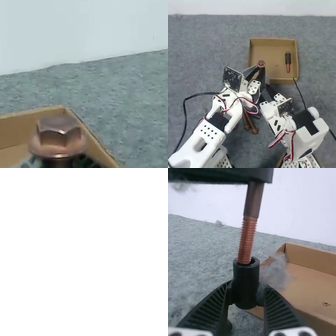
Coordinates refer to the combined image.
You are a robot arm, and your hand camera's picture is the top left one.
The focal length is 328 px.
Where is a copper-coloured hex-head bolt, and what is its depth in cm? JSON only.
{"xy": [58, 139], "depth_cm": 11.2}
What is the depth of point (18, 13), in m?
0.51
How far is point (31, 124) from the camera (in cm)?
36.4
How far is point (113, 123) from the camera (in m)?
0.42
